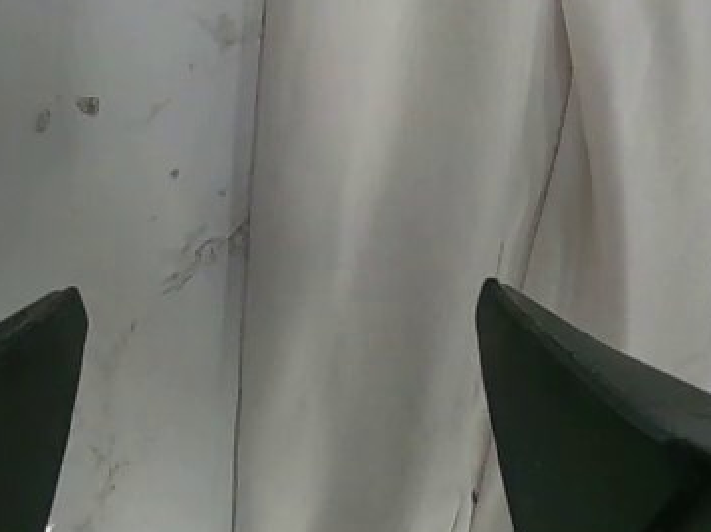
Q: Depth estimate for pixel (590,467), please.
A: 98 millimeters
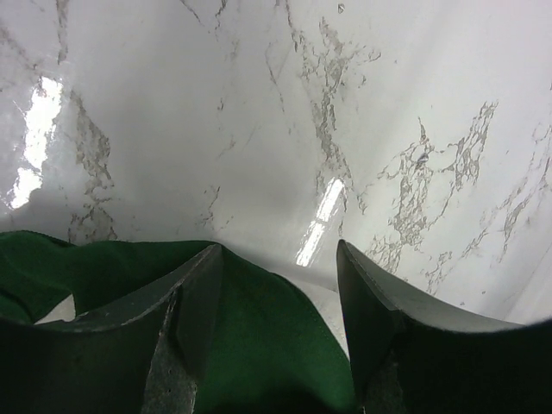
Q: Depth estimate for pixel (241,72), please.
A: 128 millimeters
